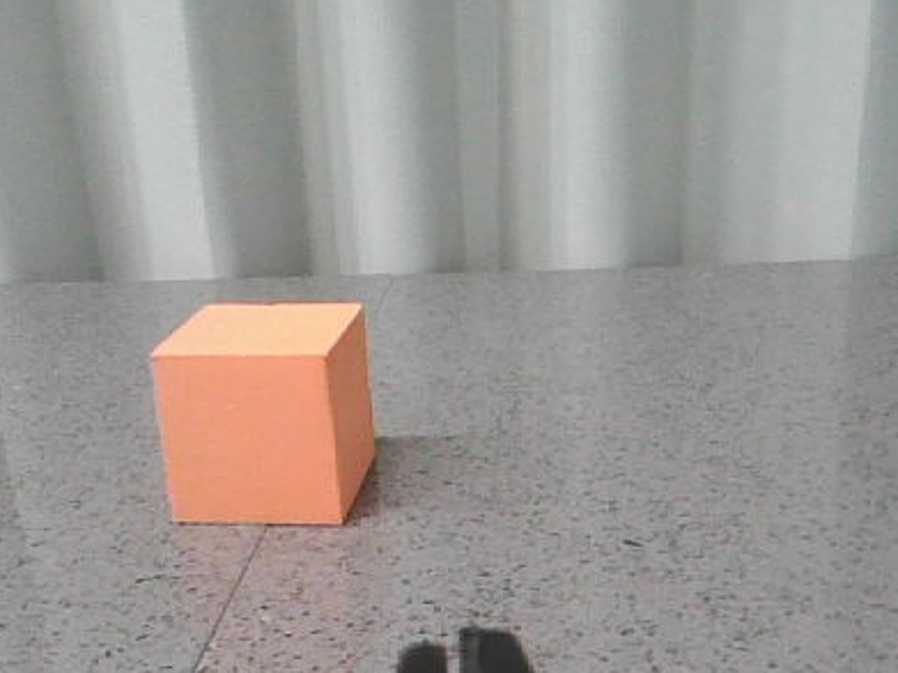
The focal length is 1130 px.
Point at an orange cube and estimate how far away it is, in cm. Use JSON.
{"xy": [267, 412], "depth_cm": 37.7}
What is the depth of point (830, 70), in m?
0.641
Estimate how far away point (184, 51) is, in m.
0.659
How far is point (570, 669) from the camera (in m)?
0.300
